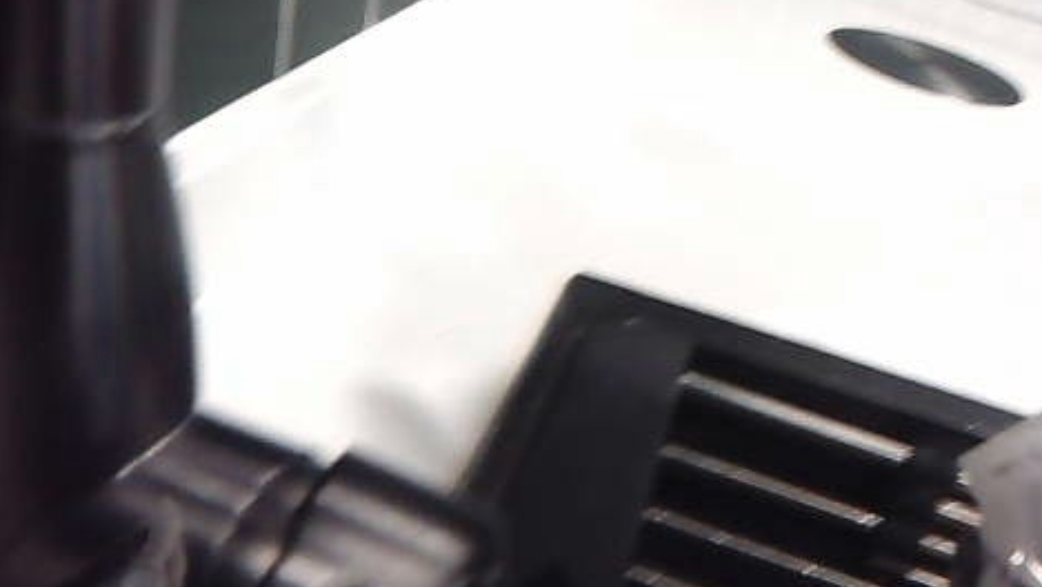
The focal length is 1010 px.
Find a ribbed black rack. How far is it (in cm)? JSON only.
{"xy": [747, 499], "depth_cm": 38.1}
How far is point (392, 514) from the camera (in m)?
0.16
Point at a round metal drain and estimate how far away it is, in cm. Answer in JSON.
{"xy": [925, 65], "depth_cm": 86.2}
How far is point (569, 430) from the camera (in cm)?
31.5
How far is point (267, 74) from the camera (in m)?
0.37
